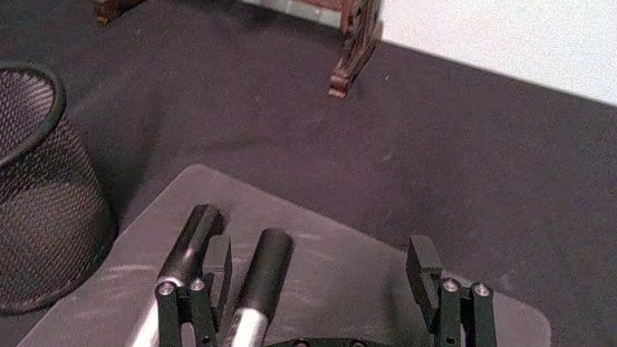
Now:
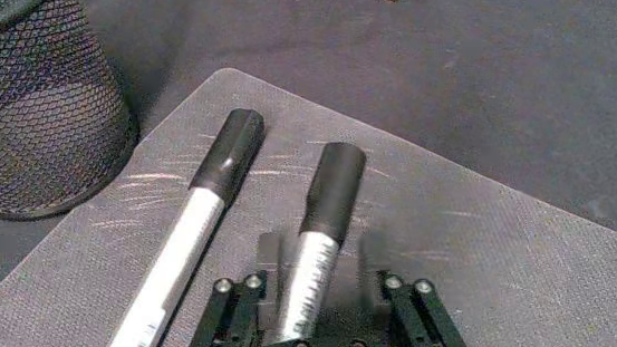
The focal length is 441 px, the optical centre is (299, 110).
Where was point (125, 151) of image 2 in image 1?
[105, 245]
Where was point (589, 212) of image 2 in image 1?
[500, 285]
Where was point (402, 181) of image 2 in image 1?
[344, 264]
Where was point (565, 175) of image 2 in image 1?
[481, 254]
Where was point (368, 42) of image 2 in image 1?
[319, 138]
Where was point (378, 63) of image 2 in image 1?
[327, 156]
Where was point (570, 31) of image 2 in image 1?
[489, 123]
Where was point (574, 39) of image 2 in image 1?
[491, 130]
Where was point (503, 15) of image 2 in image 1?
[434, 109]
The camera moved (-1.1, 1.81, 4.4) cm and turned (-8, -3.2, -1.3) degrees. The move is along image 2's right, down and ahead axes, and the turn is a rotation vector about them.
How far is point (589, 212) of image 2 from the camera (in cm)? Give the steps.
Match in image 1: (500, 285)
Lens distortion: small
Corrected for the turn = (500, 285) rotated by (8, 3.2, 1.3) degrees = (517, 225)
Disparity in x = 517 - 589 = -72 px
Pixels from centre = 517 - 299 = 218 px
Depth = (focal length * move right - pixels from centre * move ahead) / disparity = (441 * (-1.1) - 218 * 4.4) / (-72) = (-485.1 - 959.2) / (-72) = -1444.3 / (-72) = 20.1 cm
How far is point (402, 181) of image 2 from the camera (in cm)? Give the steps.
Match in image 1: (344, 264)
Lens distortion: small
Corrected for the turn = (344, 264) rotated by (8, 3.2, 1.3) degrees = (364, 200)
Disparity in x = 364 - 402 = -38 px
Pixels from centre = 364 - 299 = 65 px
Depth = (focal length * move right - pixels from centre * move ahead) / disparity = (441 * (-1.1) - 65 * 4.4) / (-38) = (-485.1 - 286) / (-38) = -771.1 / (-38) = 20.3 cm
